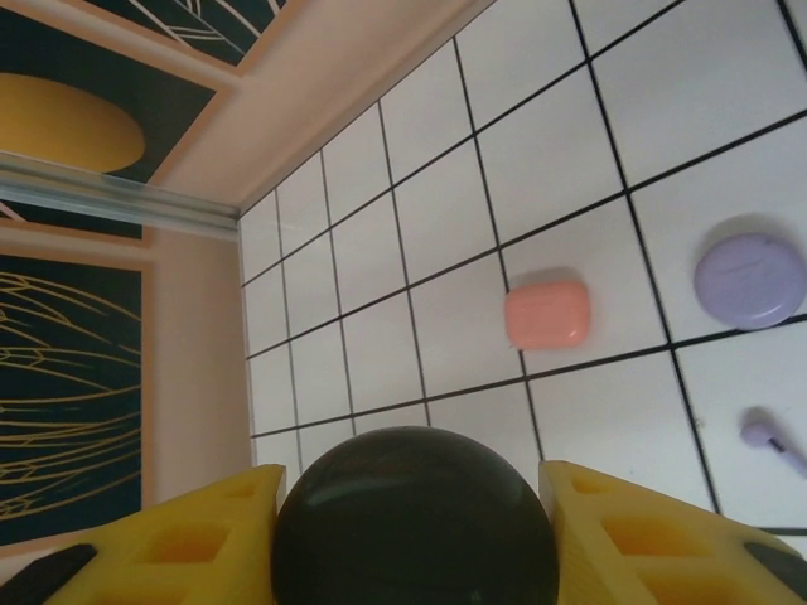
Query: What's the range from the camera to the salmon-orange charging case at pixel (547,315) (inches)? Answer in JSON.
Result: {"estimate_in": 12.8}
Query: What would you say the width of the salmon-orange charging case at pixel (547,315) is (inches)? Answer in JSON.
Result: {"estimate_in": 2.2}
